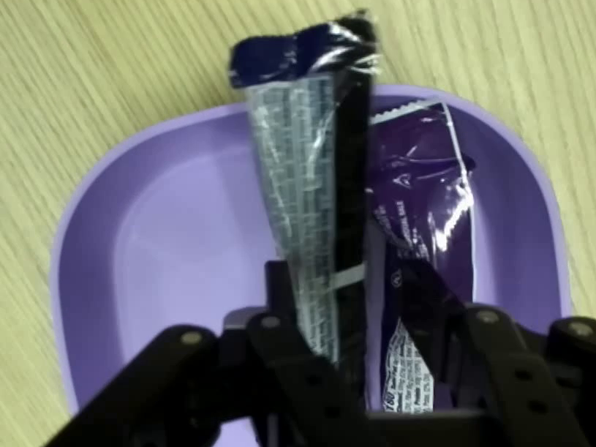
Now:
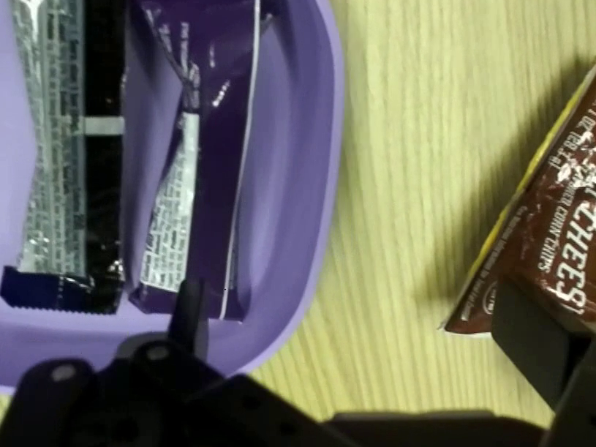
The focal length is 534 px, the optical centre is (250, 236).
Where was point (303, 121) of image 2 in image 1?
[505, 249]
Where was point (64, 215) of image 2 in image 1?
hidden
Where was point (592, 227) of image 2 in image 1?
out of view
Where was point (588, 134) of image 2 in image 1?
out of view
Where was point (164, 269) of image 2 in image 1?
hidden
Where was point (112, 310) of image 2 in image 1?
out of view
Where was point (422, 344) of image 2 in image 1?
out of view
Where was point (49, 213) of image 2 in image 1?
hidden
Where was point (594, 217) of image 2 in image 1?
out of view
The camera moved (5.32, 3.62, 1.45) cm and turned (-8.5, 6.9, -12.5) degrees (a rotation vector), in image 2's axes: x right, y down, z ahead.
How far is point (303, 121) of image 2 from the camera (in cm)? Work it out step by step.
Same point in image 1: (505, 249)
Lens distortion: small
Corrected for the turn = (505, 249) rotated by (8.5, -6.9, 12.5) degrees = (430, 217)
Parallax in x = 430 - 303 = 127 px
Pixels from centre = 430 - 250 = 180 px
Depth = (focal length * move right - pixels from centre * move ahead) / parallax = (534 * 5.32 - 180 * 1.45) / 127 = (2840.88 - 261) / 127 = 2579.88 / 127 = 20.3 cm
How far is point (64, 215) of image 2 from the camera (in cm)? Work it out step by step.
Same point in image 1: hidden, so can't triangulate
Depth: about 18.9 cm
